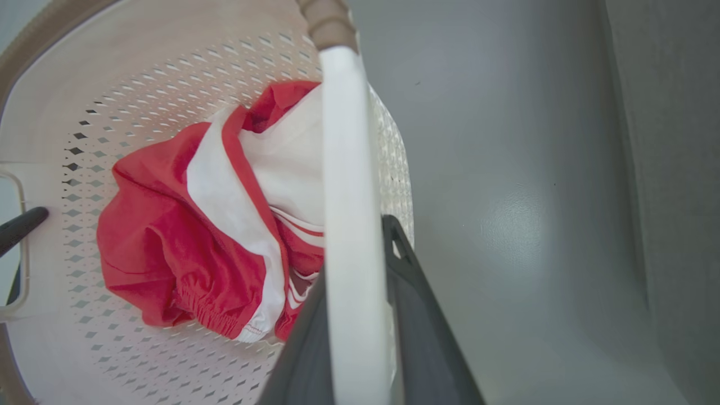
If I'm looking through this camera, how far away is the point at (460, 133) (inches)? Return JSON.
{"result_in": 7.8}
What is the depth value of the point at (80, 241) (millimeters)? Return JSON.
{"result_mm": 194}
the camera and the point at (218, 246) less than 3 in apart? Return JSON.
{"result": false}
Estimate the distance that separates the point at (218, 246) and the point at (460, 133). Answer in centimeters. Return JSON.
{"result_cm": 19.0}
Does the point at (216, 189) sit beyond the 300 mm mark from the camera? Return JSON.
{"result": false}
